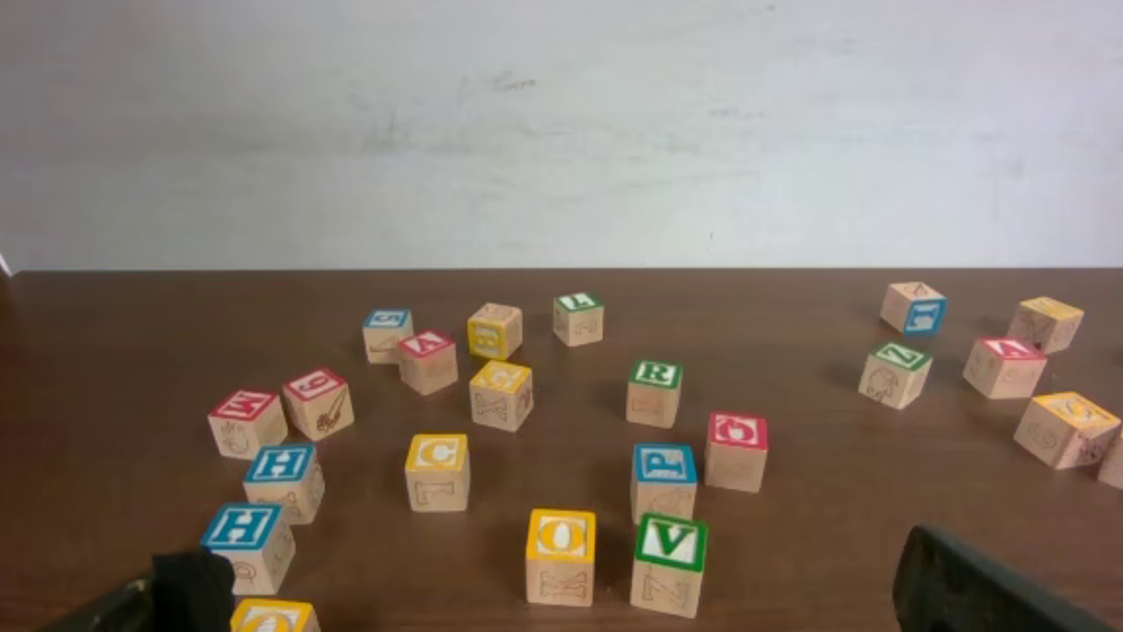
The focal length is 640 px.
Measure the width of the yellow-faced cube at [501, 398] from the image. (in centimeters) I'd say 4.0 cm.
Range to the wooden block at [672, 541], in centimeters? Maybe 28.4 cm.
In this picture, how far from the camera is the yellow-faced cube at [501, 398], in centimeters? That's 39.1 cm.
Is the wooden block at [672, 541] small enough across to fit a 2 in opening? Yes.
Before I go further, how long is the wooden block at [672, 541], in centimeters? I'd say 4.0 cm.
